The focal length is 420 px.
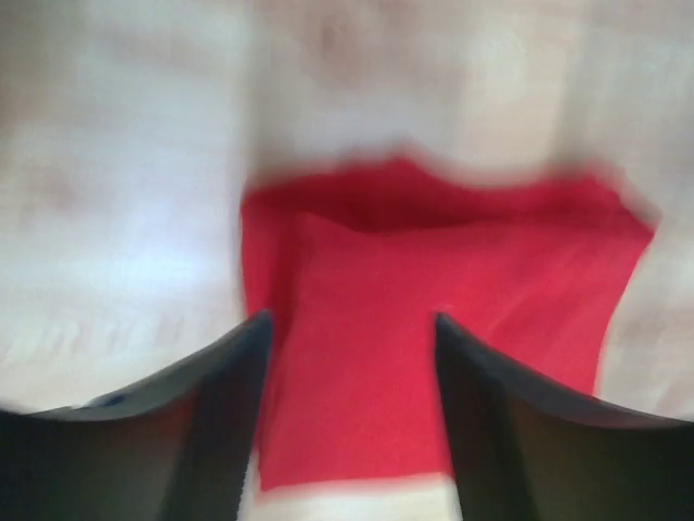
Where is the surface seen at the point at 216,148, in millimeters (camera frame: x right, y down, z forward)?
(-74, -62, 226)

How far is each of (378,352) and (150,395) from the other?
8.21 inches

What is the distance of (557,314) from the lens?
0.972ft

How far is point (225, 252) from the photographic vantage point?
247 mm

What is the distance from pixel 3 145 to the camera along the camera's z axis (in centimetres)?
20.4

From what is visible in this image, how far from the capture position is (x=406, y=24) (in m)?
0.225

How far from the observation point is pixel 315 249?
0.246 m

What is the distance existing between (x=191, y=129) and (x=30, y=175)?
0.270ft

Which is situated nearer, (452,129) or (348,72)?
(348,72)

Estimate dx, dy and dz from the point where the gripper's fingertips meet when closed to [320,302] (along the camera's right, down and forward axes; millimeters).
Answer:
(-19, 3, 106)

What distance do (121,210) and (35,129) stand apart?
53 mm

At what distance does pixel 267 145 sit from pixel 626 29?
8.98 inches

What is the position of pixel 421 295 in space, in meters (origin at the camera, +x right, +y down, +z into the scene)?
(0.043, 0.021, 0.272)

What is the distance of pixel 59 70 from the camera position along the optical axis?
0.649 feet

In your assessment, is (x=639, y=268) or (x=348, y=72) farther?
(x=639, y=268)

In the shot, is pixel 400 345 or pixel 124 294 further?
pixel 400 345

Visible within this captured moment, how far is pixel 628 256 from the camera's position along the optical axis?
0.961 feet

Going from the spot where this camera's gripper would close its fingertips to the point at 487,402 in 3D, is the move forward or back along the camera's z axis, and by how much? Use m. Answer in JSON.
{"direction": "back", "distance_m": 0.074}

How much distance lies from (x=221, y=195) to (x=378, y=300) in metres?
0.111

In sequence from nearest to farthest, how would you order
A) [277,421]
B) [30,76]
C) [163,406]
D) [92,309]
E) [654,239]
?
1. [163,406]
2. [30,76]
3. [92,309]
4. [277,421]
5. [654,239]

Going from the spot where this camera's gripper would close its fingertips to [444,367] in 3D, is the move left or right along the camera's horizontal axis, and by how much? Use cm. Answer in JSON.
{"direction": "right", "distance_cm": 2.4}

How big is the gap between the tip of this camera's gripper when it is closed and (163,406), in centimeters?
8.7

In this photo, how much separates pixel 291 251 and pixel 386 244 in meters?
0.057

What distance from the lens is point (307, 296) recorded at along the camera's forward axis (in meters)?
0.252

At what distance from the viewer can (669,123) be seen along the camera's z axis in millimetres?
285

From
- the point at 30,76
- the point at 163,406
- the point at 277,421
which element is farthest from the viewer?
the point at 277,421

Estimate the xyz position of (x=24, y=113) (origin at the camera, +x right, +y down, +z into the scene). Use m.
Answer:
(-0.158, -0.072, 0.201)
